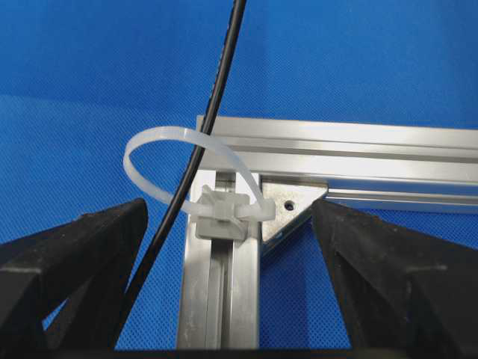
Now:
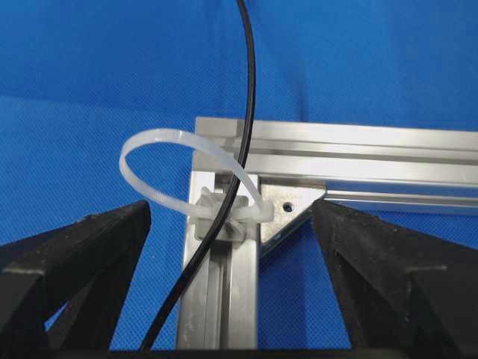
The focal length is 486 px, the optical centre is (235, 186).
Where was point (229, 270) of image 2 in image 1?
[230, 269]
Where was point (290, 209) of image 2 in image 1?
[291, 208]
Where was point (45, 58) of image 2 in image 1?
[45, 57]
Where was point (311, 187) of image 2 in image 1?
[313, 185]
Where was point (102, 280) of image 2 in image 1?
on the gripper
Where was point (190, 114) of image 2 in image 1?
[191, 113]
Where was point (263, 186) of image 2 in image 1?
[264, 184]
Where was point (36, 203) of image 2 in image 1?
[36, 201]
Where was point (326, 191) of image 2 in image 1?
[327, 190]
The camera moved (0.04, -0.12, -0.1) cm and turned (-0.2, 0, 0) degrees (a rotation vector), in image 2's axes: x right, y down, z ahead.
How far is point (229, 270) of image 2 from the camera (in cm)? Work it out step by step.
In image 1: (230, 269)
Lens distortion: small
Without the rotation = (230, 269) rotated by (0.2, 0, 0) degrees = (230, 267)
Shift in y = 267 - 270 = -3 px, too small to triangulate
Depth ~ 18.1 cm
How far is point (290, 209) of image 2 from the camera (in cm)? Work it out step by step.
In image 1: (291, 208)
Lens distortion: small
Without the rotation = (291, 208) rotated by (0.2, 0, 0) degrees = (291, 206)
Shift in y = 206 - 209 = -3 px, too small to triangulate
Depth ~ 20.1 cm
